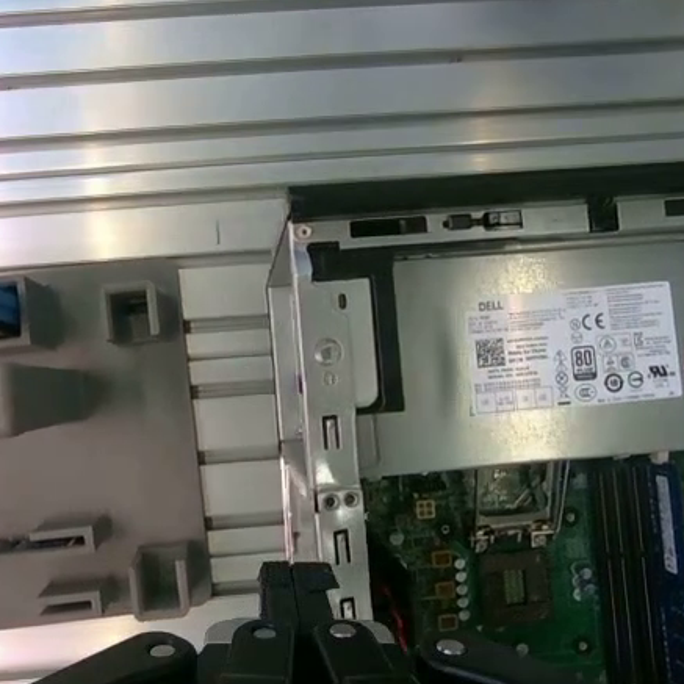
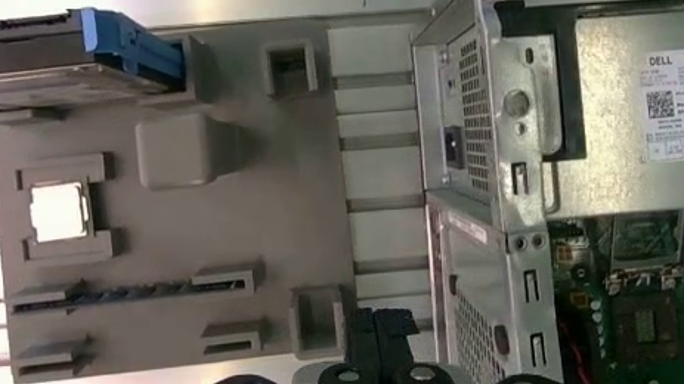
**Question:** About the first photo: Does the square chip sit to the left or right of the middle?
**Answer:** right

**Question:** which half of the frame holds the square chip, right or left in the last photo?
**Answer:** right

